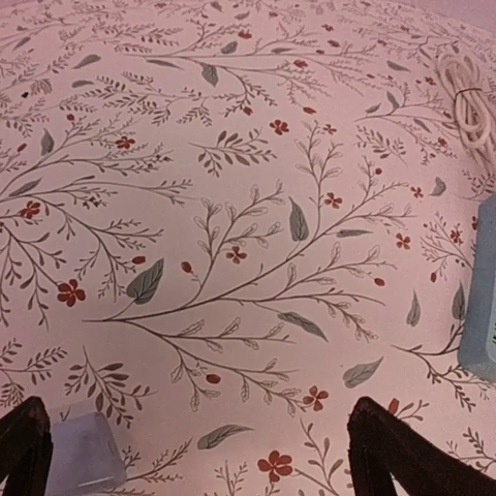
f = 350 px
the blue power strip at [494, 350] distance (gripper tips): 206mm
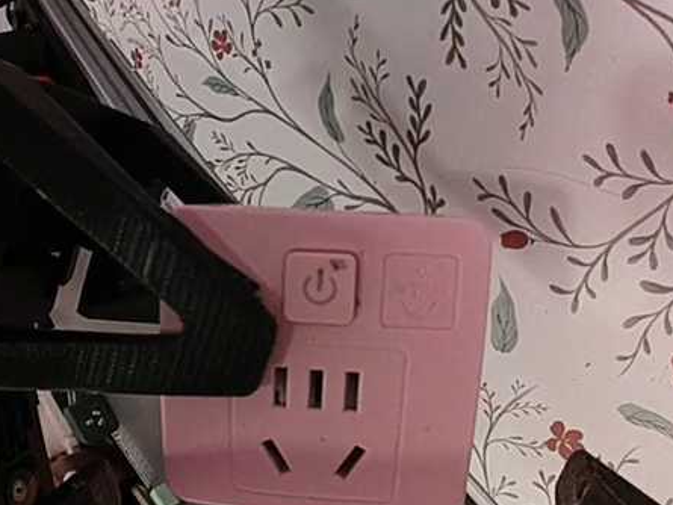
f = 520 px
the pink cube-shaped socket block at [354, 427] distance (gripper tips): 17mm
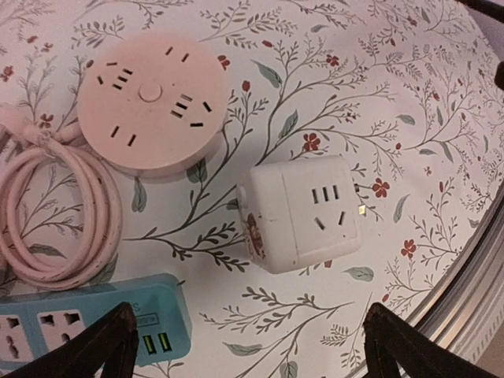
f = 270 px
the white plug at [298, 205] distance (gripper tips): 63mm
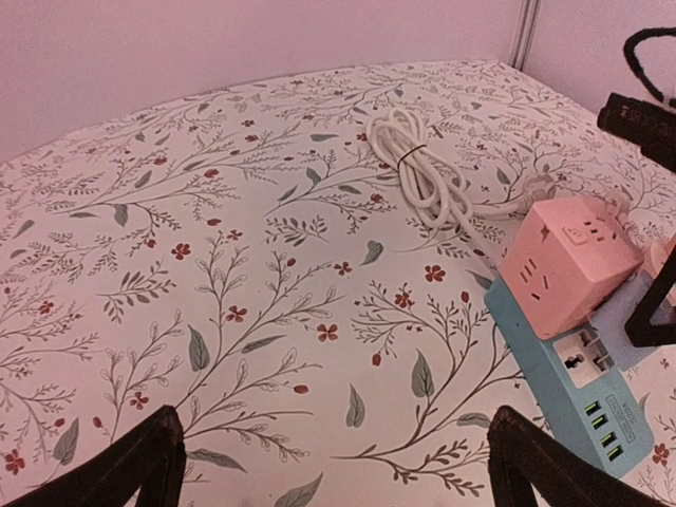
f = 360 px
the pink socket cube at [571, 254] distance (gripper tips): 143mm
